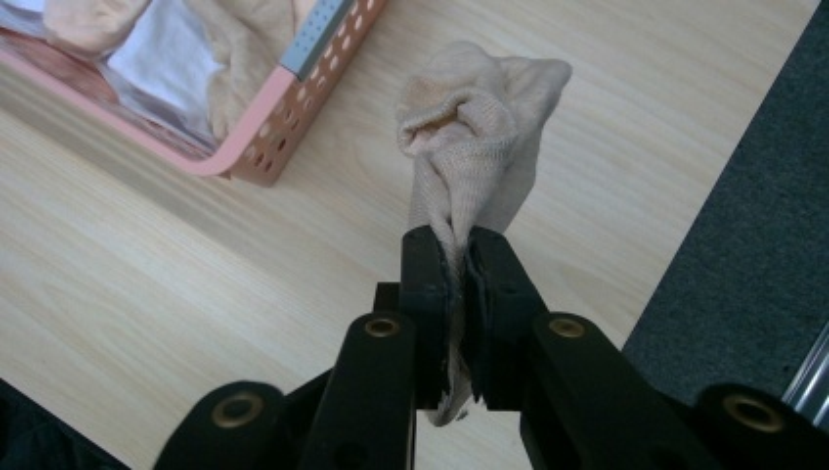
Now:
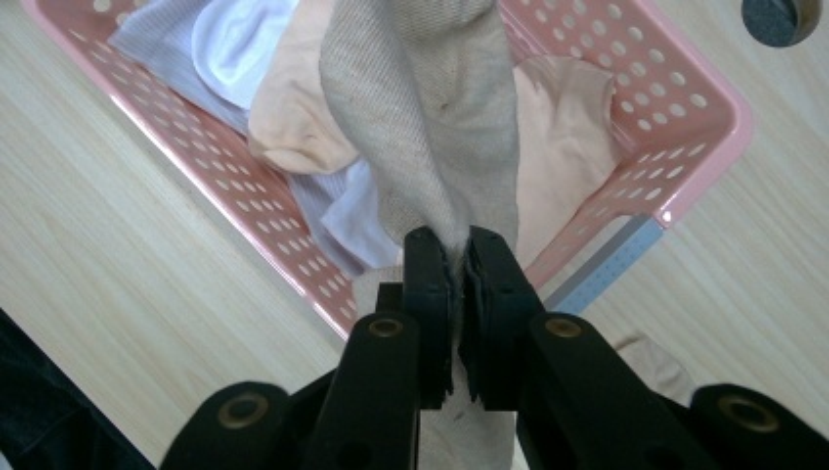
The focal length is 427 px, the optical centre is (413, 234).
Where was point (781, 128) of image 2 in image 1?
out of view
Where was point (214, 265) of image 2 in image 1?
[52, 173]
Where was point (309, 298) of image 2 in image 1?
[67, 92]
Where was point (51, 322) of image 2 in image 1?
out of view
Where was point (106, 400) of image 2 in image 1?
out of view
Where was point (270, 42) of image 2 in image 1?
out of view
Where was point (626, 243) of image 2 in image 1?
out of view
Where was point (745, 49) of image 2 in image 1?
out of view
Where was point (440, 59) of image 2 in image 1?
out of view
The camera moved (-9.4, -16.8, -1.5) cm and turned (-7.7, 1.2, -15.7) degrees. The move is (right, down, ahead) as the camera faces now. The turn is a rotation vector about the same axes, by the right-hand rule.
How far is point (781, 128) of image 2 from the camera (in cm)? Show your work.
Match in image 1: out of view, so can't triangulate
Depth by eye ≈ 27.5 cm
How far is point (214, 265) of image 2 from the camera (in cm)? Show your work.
Match in image 1: (52, 173)
Lens distortion: small
Without the rotation = (52, 173) rotated by (7.7, -1.2, 15.7) degrees = (60, 8)
Disparity in y = 8 - 265 = -257 px
Pixels from centre = 8 - 234 = -226 px
Depth = (focal length × move down - pixels from centre × move ahead) / disparity = (427 × (-16.8) - (-226) × (-1.5)) / (-257) = (-7173.6 - 339) / (-257) = -7512.6 / (-257) = 29.2 cm
